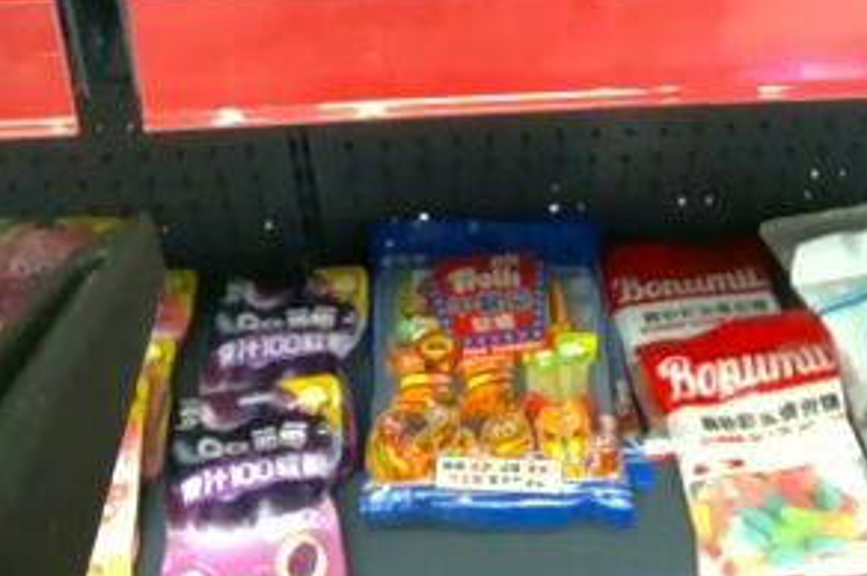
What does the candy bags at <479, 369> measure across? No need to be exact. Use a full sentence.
Width-wise, the candy bags at <479, 369> comes in at 15 centimetres.
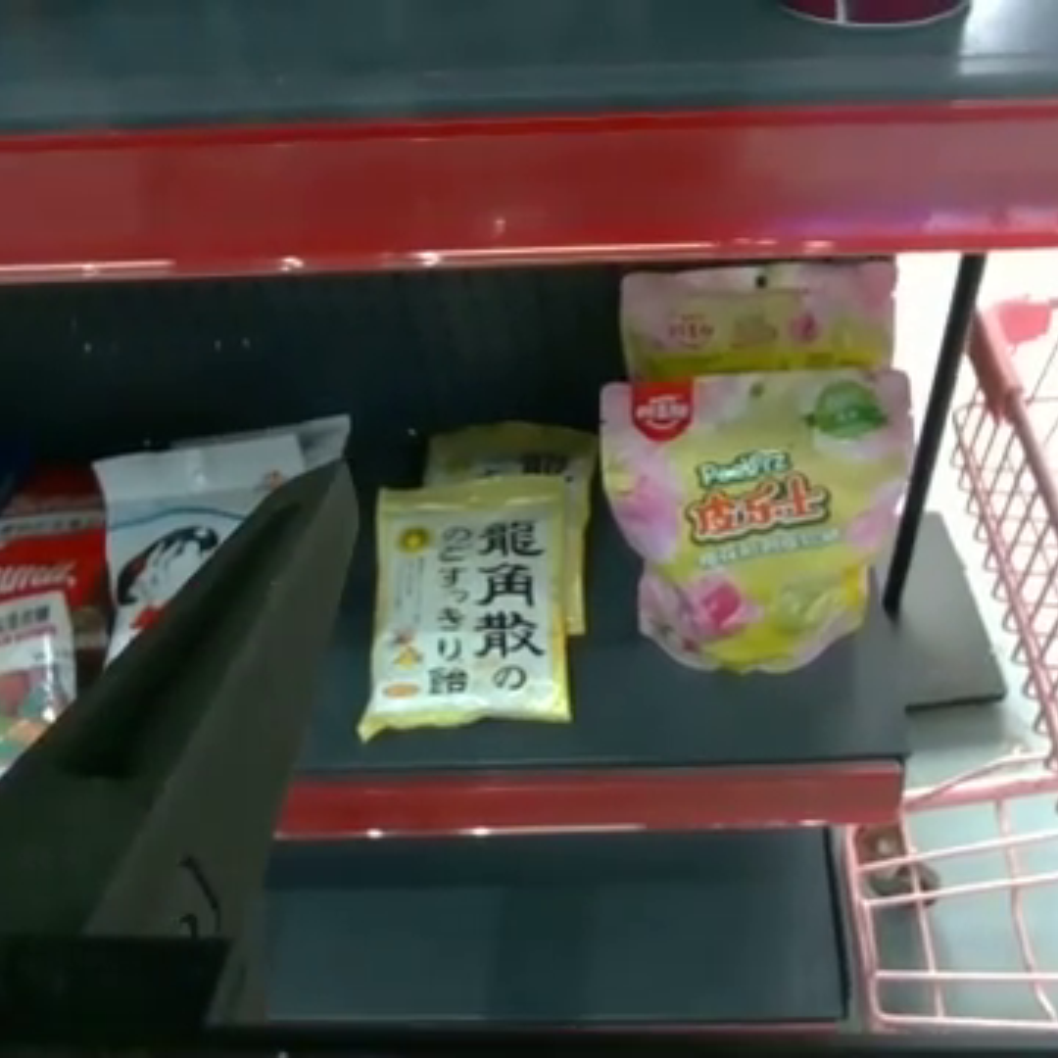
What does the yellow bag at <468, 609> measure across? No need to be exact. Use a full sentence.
Width-wise, the yellow bag at <468, 609> comes in at 13 centimetres.
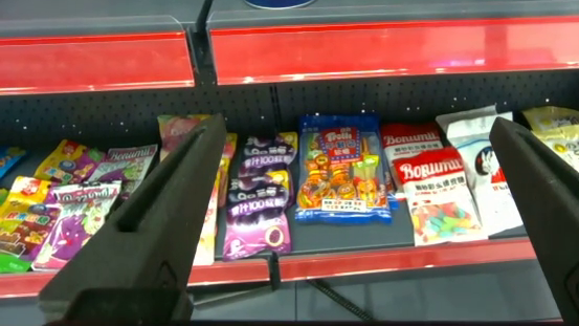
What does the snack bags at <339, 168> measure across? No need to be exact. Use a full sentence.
Width-wise, the snack bags at <339, 168> comes in at 15 centimetres.
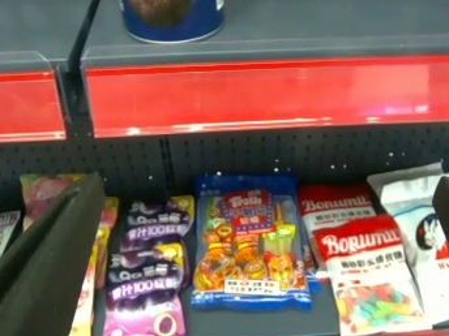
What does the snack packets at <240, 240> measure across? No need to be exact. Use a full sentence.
Width-wise, the snack packets at <240, 240> comes in at 15 centimetres.
